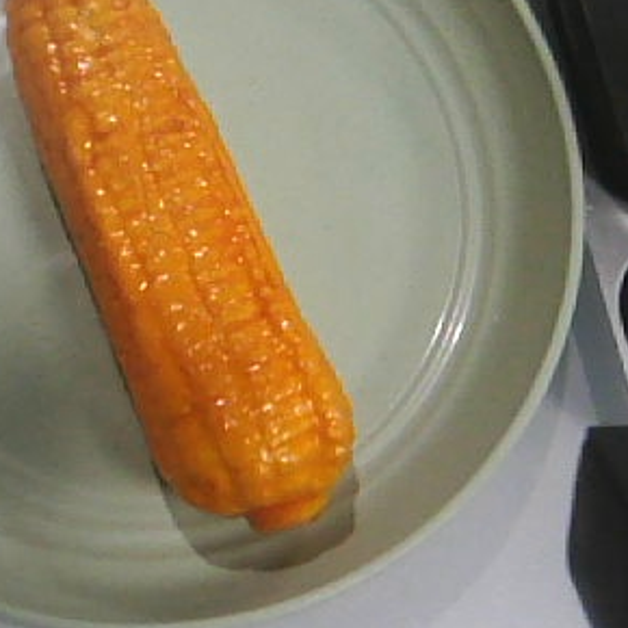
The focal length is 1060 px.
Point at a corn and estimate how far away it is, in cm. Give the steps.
Location: (239, 401)
Endpoints: (86, 275), (248, 197)
Apparent span = √((248 − 86)² + (275 − 197)²) = 180 px
Actual span ≈ 3.7 cm
Distance = focal length × actual span / apparent span = 1060 × 3.7 / 180 = 21.8 cm
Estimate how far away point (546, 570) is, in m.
0.256
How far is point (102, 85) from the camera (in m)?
0.223
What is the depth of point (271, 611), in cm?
21.3
